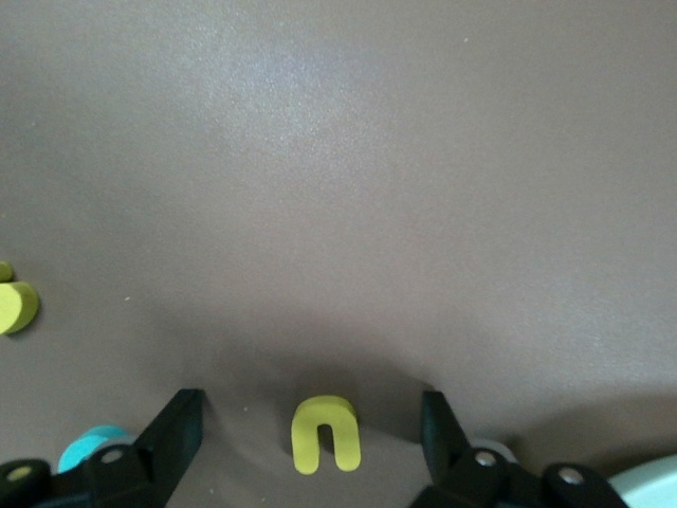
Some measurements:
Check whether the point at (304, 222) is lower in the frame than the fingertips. No.
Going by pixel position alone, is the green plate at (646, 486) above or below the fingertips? In the photo, the green plate at (646, 486) is below the fingertips.
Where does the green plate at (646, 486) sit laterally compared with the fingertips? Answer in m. Estimate: 0.100 m to the right.
